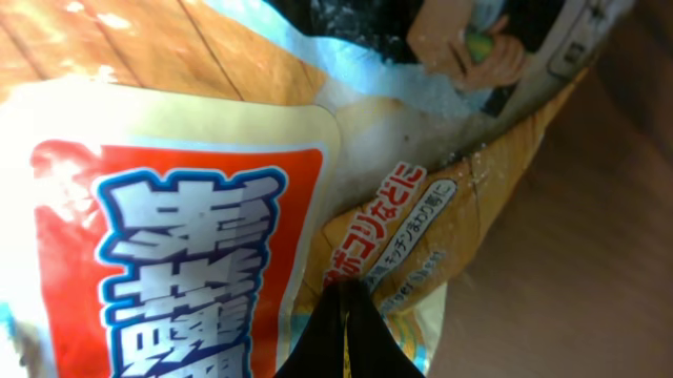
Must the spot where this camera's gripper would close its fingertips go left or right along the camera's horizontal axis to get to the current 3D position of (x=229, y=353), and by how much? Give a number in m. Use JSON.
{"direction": "left", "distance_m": 0.027}

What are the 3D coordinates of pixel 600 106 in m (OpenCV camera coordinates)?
(0.075, -0.023, 0.095)

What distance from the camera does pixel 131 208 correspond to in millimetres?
72

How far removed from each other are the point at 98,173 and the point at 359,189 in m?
0.059

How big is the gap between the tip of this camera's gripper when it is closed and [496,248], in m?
0.056

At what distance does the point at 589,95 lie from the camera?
3.70 inches

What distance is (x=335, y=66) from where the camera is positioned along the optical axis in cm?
8.1

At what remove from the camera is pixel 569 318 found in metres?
0.115

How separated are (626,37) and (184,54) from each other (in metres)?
0.111

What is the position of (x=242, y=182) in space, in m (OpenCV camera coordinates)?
(-0.020, -0.001, 0.076)

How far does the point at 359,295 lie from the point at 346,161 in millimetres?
33

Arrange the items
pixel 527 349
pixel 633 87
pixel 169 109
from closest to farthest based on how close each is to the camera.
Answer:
pixel 169 109
pixel 633 87
pixel 527 349

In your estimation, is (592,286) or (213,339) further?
(592,286)

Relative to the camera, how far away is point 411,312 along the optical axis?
10.8 centimetres

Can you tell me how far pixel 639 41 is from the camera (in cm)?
9.0

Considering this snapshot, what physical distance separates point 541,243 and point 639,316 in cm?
4.8

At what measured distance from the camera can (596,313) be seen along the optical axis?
11.5 centimetres

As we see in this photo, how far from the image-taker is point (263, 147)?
76mm

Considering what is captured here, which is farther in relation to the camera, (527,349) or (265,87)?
(527,349)

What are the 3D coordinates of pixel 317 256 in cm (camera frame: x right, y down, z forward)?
(-0.4, 1.9, 9.2)

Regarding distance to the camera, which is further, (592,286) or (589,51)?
(592,286)

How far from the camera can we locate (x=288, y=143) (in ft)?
0.257

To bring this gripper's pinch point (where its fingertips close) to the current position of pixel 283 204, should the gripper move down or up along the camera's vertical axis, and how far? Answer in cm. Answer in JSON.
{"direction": "up", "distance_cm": 3.1}

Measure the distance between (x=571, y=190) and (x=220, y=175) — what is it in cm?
10.1

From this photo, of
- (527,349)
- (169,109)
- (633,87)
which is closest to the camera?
(169,109)

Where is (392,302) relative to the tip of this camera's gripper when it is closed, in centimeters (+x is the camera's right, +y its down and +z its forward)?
(1.8, -0.1, 0.5)

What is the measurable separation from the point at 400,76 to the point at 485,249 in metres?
0.063
